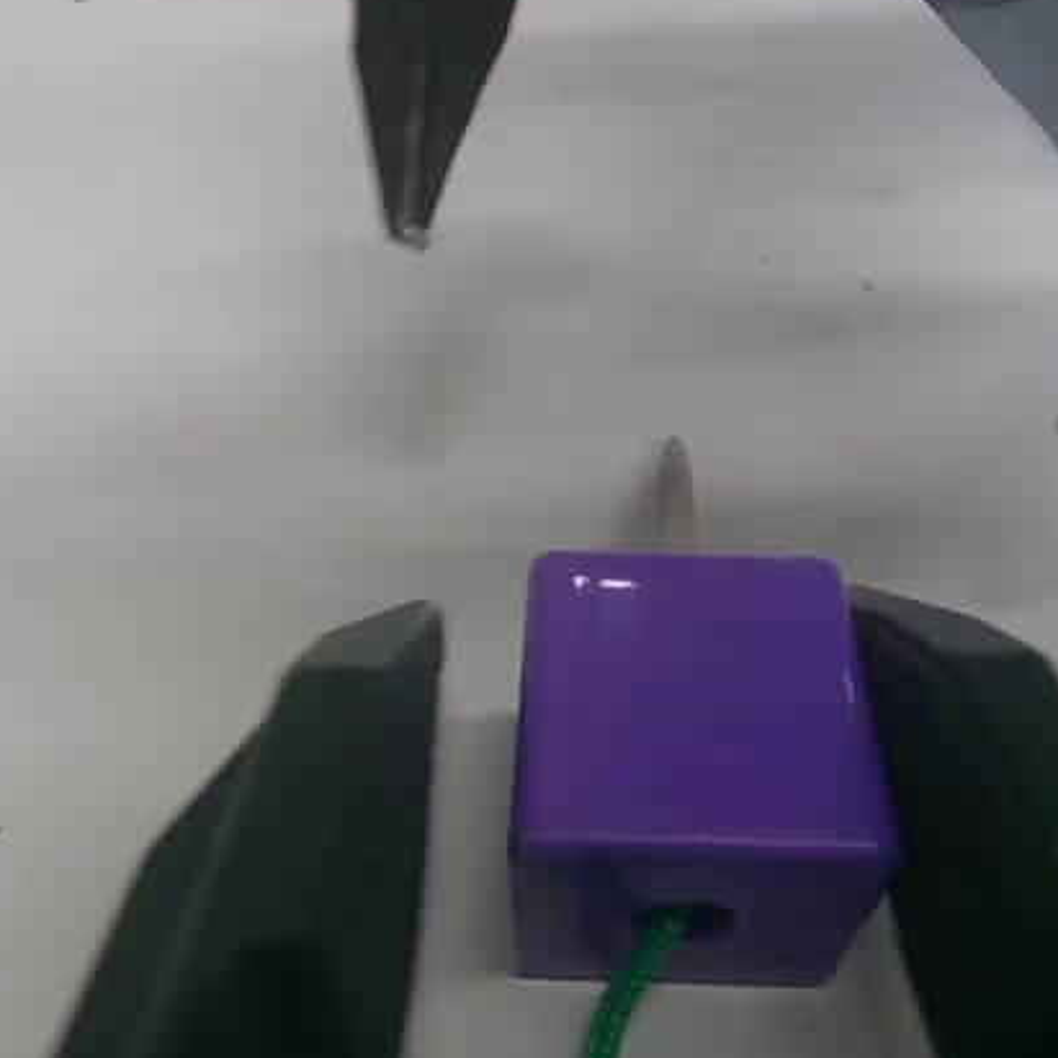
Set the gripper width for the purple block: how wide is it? 1.1 inches
